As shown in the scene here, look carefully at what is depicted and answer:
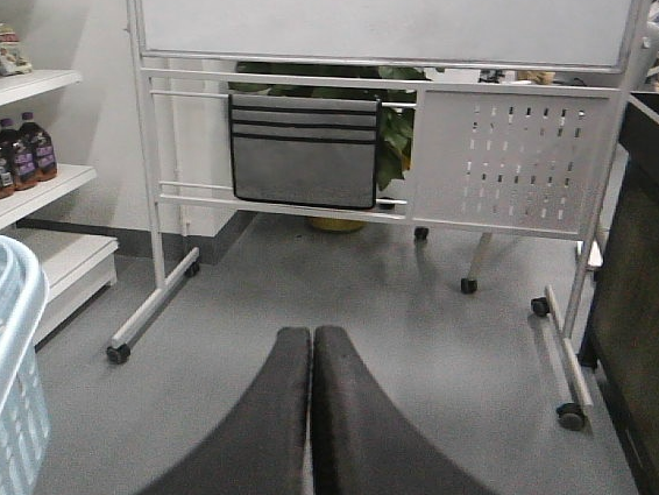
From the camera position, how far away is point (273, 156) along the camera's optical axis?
5.167 feet

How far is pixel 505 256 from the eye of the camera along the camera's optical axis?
7.649 ft

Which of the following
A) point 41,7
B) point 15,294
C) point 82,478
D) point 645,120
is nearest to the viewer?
point 15,294

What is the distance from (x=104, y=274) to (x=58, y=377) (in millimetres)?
420

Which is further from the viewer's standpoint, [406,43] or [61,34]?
[61,34]

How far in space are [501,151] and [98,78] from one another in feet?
3.912

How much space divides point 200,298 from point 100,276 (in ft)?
1.042

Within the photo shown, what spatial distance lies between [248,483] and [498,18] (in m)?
1.448

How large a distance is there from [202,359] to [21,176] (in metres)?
0.710

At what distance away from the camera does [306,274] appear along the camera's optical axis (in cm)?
216.5

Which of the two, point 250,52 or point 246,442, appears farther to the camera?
point 250,52

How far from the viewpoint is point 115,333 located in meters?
1.507

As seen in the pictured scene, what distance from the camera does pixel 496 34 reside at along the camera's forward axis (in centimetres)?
135.5

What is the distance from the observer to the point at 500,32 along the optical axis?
135.2 cm

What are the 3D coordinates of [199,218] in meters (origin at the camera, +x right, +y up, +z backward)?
(-0.433, 0.096, -1.902)

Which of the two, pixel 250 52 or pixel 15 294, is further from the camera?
pixel 250 52

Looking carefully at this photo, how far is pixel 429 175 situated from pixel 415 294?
24.67 inches

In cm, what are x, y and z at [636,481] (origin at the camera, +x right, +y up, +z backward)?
(66.5, -50.8, -130.3)

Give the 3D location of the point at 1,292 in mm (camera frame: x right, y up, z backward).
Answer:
(-236, -33, -413)

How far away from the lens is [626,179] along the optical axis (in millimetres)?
1433

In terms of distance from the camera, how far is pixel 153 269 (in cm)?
184.2

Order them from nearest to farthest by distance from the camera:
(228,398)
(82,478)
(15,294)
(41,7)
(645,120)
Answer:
1. (15,294)
2. (82,478)
3. (645,120)
4. (228,398)
5. (41,7)

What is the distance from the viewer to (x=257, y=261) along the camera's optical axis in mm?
2245
